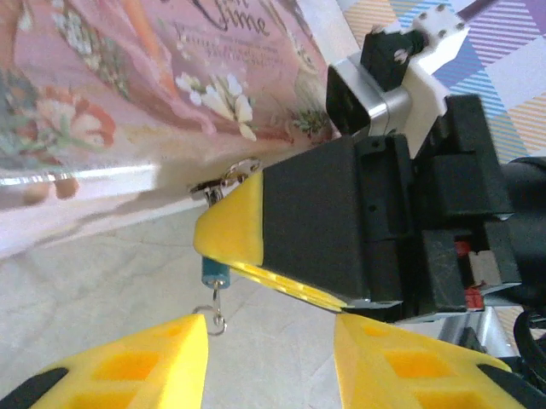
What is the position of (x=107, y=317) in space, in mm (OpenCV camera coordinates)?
(-72, 50, 149)

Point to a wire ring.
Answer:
(223,177)

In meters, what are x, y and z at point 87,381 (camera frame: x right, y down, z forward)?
(-0.033, 0.032, 0.060)

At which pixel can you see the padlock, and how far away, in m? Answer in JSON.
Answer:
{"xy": [216, 272], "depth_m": 0.133}

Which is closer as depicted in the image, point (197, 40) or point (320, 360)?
point (197, 40)

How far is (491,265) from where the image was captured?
0.296 feet

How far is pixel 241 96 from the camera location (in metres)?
0.14

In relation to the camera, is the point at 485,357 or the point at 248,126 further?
the point at 248,126

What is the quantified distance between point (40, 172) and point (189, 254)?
0.392ft

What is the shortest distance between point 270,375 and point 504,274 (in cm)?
15.5

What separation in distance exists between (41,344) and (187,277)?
0.242ft

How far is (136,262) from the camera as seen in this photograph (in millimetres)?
169

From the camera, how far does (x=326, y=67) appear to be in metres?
0.22

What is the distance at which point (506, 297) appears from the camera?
115 millimetres

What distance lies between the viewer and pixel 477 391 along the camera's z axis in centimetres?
5.7

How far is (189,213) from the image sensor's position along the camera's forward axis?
0.20 meters

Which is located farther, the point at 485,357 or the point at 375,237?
the point at 375,237

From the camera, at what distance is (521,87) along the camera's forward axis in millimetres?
582

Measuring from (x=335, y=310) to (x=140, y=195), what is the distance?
9.6cm
